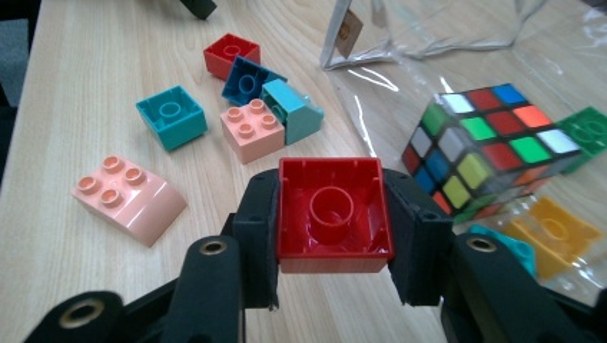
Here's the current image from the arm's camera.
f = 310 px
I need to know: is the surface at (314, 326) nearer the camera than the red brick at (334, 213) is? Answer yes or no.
No
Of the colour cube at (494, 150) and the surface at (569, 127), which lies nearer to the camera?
colour cube at (494, 150)
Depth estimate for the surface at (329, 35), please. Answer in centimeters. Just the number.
24.2
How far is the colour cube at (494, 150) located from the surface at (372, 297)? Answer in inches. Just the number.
3.7
